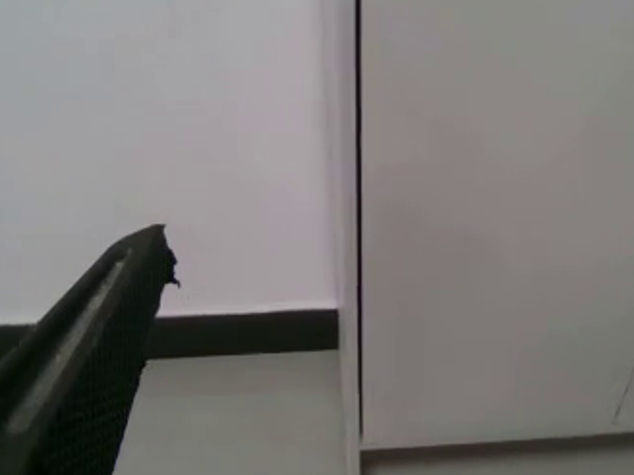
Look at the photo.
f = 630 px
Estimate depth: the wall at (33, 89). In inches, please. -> 23.4 in.
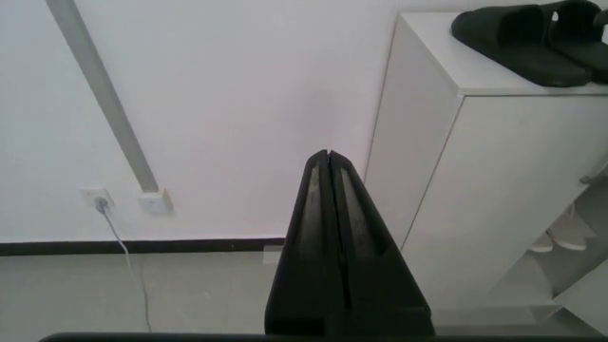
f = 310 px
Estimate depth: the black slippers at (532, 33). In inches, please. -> 15.1 in.
